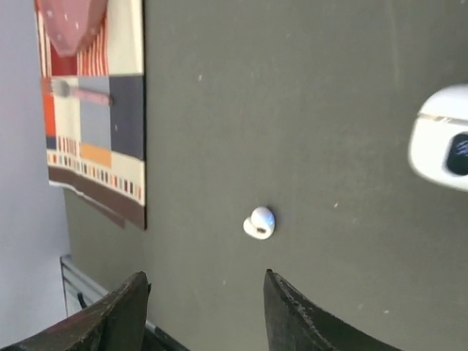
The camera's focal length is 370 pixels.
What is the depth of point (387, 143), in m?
0.207
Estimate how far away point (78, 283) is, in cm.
68.3
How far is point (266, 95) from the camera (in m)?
0.268
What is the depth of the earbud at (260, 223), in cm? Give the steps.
Actual span ≈ 2.1 cm
Opposite edges: (252, 215), (271, 234)
Span in pixels = sqrt((271 - 252)^2 + (234 - 215)^2) = 27 px
Distance from the camera = focal length * actual span / span in pixels = 370 * 2.1 / 27 = 28.8 cm
